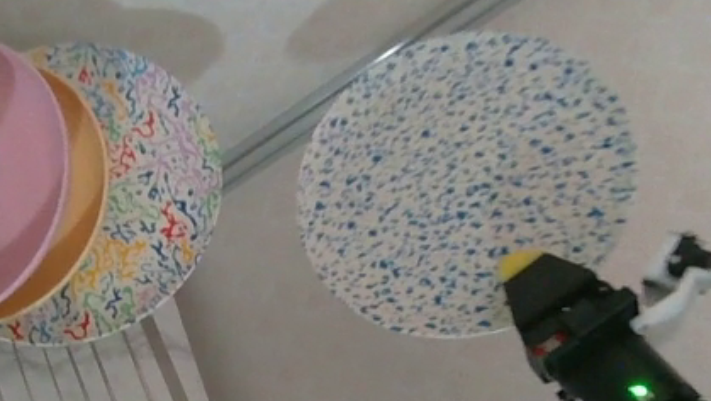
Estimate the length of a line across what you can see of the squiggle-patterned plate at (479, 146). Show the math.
Actual size ≈ 24.6 cm
Opposite edges: (321, 278), (602, 85)
Apparent size = √((602 - 321)² + (278 - 85)²) = 341 px
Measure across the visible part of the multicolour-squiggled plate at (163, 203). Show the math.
Actual size ≈ 23.5 cm
Opposite edges: (90, 338), (136, 56)
Apparent size = √((136 - 90)² + (338 - 56)²) = 286 px
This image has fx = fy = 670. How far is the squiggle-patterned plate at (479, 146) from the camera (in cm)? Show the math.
Depth = focal length × actual size / apparent size = 670 × 24.6 / 341 = 48.3 cm
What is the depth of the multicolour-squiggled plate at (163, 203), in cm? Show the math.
Depth = focal length × actual size / apparent size = 670 × 23.5 / 286 = 55.1 cm
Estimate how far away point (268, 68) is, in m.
0.752
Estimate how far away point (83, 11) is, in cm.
58.3
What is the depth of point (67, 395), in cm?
60.4
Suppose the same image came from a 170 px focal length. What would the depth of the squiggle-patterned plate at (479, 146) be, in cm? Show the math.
Depth = focal length × actual size / apparent size = 170 × 24.6 / 341 = 12.3 cm
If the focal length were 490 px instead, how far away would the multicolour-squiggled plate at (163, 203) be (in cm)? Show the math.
Depth = focal length × actual size / apparent size = 490 × 23.5 / 286 = 40.3 cm
